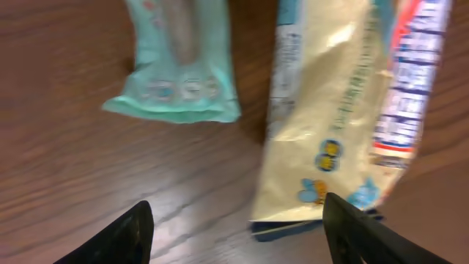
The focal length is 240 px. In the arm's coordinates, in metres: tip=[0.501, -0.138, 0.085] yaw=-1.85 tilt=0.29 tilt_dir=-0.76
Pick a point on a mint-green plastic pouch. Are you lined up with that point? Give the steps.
Mint-green plastic pouch: pixel (179, 66)
Spot straight below the gripper: (216, 157)
Offset right in the image ~ -0.022 m
Offset up in the image ~ 0.063 m
Image right, in the arm's axes = (cos(yaw), sin(yaw)) = (cos(-1.85), sin(-1.85)) = (-0.276, -0.961)
Image up, in the arm's axes = (-sin(yaw), cos(yaw)) = (0.961, -0.276)
Move = offset right * image right + offset up * image up = -0.022 * (-0.276, -0.961) + 0.063 * (0.961, -0.276) = (0.067, 0.004) m
Target = tip + move = (0.501, -0.138) + (0.067, 0.004) = (0.568, -0.134) m
Distance to move = sqrt(0.067**2 + 0.004**2) = 0.067 m
Lined up (within 0.02 m)? 0.067 >= 0.02, so no
